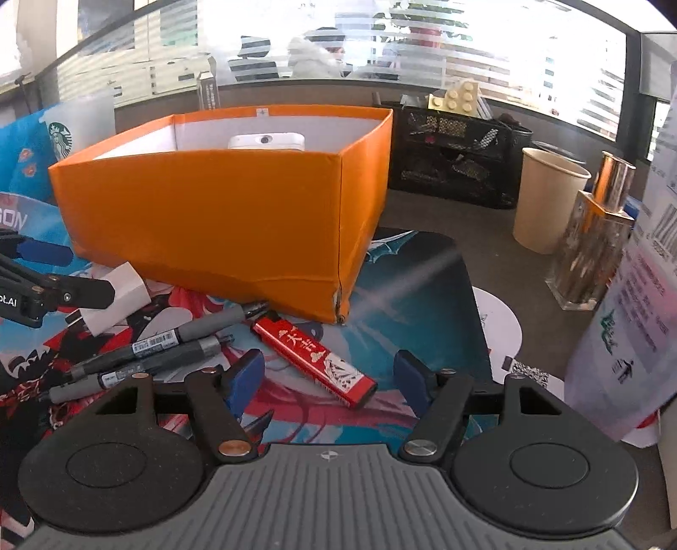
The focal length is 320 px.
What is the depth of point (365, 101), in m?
0.412
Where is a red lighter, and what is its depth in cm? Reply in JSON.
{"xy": [313, 351], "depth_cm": 16.2}
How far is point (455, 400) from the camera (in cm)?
7.5
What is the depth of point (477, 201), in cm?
35.4
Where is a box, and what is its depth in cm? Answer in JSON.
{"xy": [220, 207], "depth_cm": 16.1}
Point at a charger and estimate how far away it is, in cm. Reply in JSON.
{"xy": [123, 296], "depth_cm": 18.5}
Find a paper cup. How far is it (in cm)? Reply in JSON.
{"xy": [548, 199], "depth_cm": 23.5}
